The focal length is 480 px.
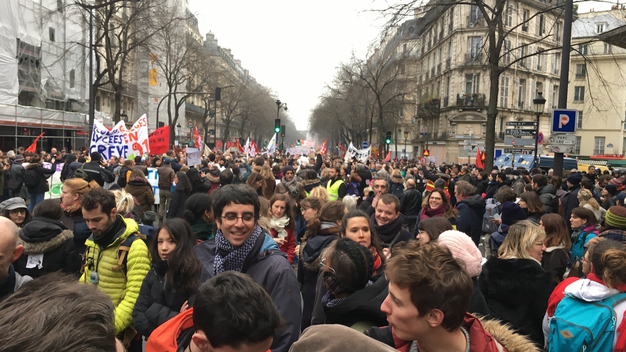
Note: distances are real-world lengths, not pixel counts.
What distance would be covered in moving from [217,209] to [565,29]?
9.78 meters

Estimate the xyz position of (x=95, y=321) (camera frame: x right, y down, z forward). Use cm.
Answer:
(-55, 37, 120)

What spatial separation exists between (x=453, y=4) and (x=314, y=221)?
9.74m

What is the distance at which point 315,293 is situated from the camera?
3.88 m

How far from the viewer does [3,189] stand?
1159 cm

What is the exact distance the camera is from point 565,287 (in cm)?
321

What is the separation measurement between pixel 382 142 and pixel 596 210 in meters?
29.5

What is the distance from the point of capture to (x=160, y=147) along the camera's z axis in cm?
1686

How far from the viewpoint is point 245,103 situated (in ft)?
232

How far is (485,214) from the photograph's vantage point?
30.0 feet

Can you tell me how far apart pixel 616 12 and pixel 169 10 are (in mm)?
33114

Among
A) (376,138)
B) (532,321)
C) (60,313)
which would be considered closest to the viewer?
(60,313)

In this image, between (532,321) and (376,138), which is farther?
(376,138)

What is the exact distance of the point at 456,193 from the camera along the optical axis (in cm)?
720

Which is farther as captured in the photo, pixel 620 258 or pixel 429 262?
pixel 620 258

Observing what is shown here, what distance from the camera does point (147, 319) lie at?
3.26 metres

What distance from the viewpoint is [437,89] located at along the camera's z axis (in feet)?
170

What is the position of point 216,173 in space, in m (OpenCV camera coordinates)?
(-2.04, -0.06, 10.02)

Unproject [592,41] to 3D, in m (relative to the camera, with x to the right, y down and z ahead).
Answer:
(6.79, -3.27, 11.55)

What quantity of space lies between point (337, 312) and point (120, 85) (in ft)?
82.4

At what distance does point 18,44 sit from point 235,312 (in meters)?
32.5

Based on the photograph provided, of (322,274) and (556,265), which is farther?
(556,265)

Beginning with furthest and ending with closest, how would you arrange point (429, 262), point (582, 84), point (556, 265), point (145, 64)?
1. point (582, 84)
2. point (145, 64)
3. point (556, 265)
4. point (429, 262)
